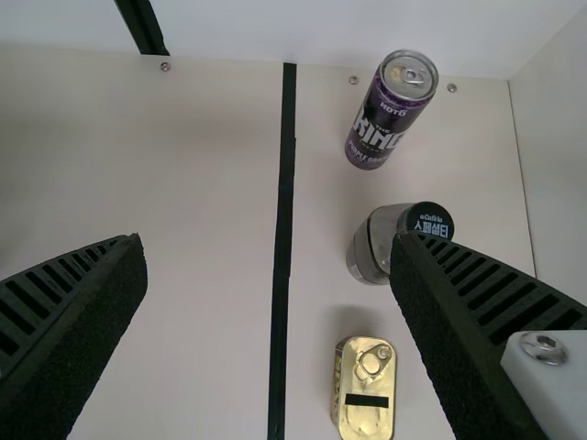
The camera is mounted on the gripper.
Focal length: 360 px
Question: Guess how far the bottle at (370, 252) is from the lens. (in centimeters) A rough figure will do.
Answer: about 32 centimetres

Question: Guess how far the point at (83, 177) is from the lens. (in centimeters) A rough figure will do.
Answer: about 43 centimetres

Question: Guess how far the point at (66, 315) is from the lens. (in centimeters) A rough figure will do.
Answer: about 7 centimetres

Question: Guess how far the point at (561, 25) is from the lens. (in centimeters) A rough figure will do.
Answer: about 42 centimetres

